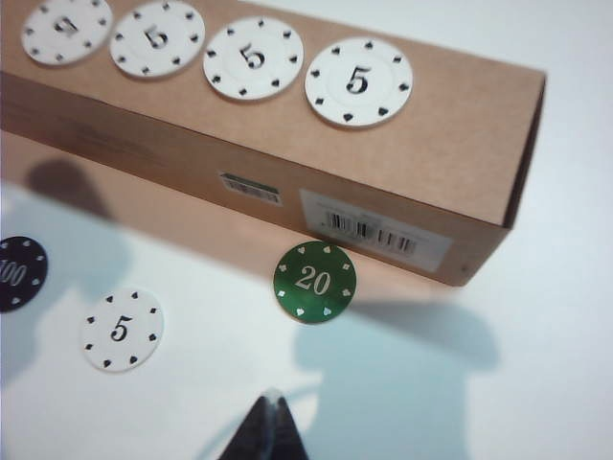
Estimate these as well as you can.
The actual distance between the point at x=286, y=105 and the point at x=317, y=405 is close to 0.123m.
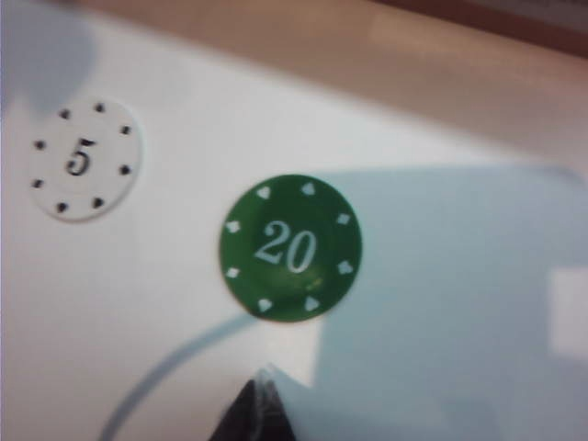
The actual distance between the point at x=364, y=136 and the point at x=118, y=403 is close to 0.099m.
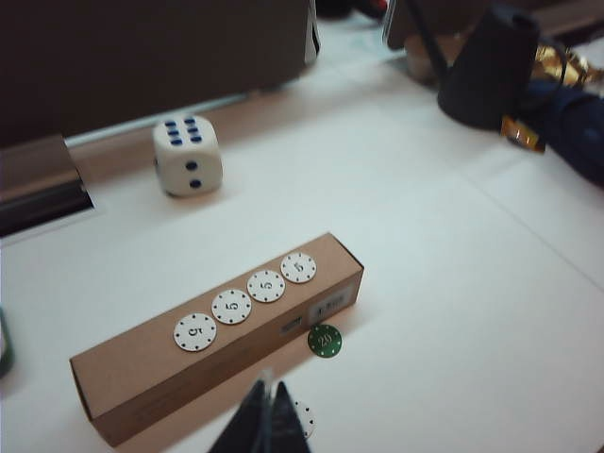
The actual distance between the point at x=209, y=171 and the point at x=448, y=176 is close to 0.372m.
